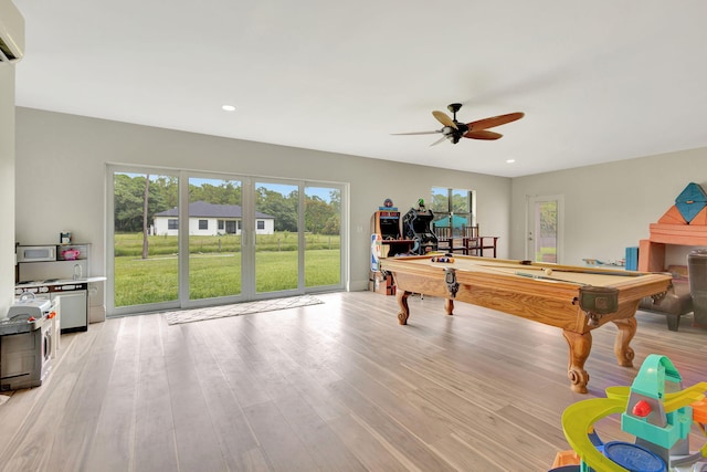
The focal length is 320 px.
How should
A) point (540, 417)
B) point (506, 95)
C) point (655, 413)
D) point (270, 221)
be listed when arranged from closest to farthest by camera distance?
1. point (655, 413)
2. point (540, 417)
3. point (506, 95)
4. point (270, 221)

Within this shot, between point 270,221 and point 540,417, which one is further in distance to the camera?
point 270,221

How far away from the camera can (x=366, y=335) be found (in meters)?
3.66

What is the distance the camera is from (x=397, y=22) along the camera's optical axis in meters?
2.25

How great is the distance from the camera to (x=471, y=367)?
9.20 ft

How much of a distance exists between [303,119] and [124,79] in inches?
75.8

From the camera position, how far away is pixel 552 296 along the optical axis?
2381mm

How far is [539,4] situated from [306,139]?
369 centimetres

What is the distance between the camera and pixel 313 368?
280cm

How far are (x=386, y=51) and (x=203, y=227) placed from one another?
378 centimetres

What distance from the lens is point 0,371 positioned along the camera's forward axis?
7.89ft

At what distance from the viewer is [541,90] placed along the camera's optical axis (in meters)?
3.29

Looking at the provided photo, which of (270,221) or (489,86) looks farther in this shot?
(270,221)

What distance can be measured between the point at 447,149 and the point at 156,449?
5518 millimetres

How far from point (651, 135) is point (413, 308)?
14.6 ft

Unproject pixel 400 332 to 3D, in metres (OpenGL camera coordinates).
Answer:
(0.56, -1.14, -3.77)

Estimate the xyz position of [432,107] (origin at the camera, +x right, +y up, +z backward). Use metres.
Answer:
(0.94, 1.52, -3.77)

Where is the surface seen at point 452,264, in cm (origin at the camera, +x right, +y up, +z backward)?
(114, -33, -366)

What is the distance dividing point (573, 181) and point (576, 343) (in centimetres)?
632

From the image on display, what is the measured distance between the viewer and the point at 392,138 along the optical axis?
507 centimetres

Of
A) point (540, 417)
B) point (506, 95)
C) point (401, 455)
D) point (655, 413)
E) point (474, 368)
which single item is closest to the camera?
point (655, 413)

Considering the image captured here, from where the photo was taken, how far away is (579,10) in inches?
82.6

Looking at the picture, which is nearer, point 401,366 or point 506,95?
point 401,366
